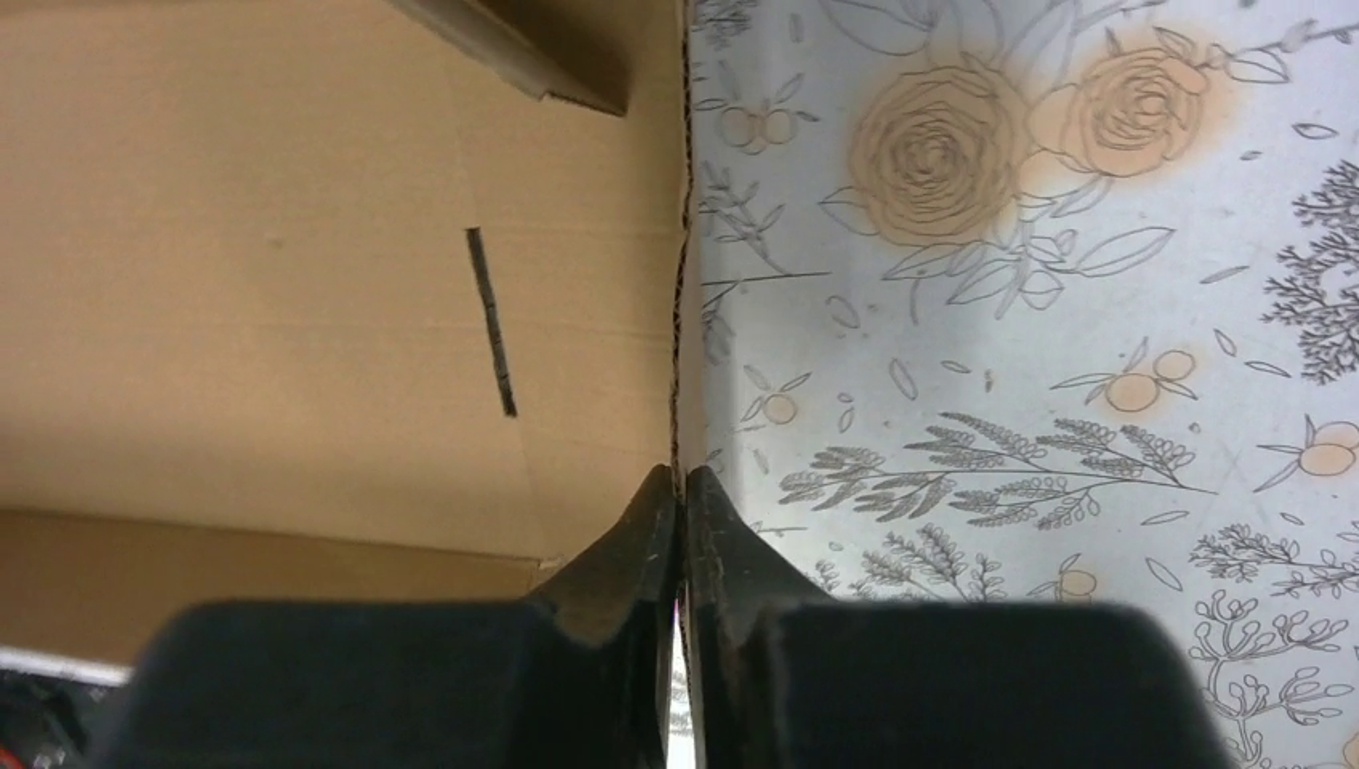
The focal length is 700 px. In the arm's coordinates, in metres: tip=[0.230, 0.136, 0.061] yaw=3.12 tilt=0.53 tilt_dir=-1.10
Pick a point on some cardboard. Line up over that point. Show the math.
Cardboard: at (266, 152)
Spot straight below the gripper: (736, 380)
Offset right in the picture ≈ -0.133 m
Offset up in the picture ≈ 0.061 m
Picture right, in the arm's axes = (cos(yaw), sin(yaw)) = (cos(3.12), sin(3.12)) = (-1.000, 0.022)
Picture up, in the arm's axes = (-sin(yaw), cos(yaw)) = (-0.022, -1.000)
Move = offset right * picture right + offset up * picture up = -0.133 * (-1.000, 0.022) + 0.061 * (-0.022, -1.000) = (0.132, -0.064) m
Target = tip + move = (0.230, 0.136) + (0.132, -0.064) = (0.362, 0.072) m
Length of the move = sqrt(0.132^2 + (-0.064)^2) = 0.147 m
Lined up before the move (within 0.02 m)? 0.147 >= 0.02, so no
